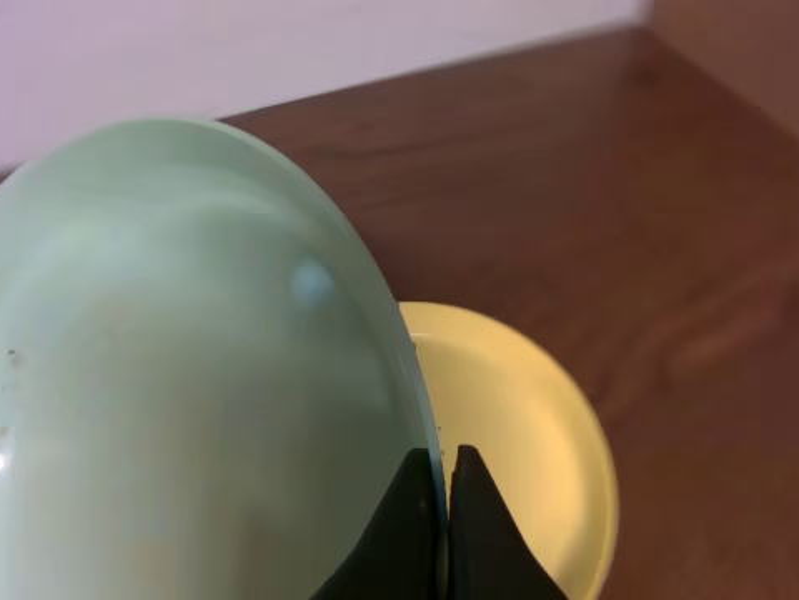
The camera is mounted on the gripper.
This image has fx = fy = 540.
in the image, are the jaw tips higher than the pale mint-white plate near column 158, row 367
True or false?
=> False.
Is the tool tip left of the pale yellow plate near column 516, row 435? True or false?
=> True
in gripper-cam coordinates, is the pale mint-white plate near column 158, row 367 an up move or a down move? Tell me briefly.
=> The answer is up.
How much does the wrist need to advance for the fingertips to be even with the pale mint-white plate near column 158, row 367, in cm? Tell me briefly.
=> Approx. 2.6 centimeters.
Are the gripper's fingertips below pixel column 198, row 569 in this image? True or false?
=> False.
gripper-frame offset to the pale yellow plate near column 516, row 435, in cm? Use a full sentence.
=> The gripper should go 4.2 centimeters right, 11.5 centimeters down and 16.0 centimeters forward.
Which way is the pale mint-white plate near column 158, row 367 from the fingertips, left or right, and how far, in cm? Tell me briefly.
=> Just about 5.9 centimeters left.
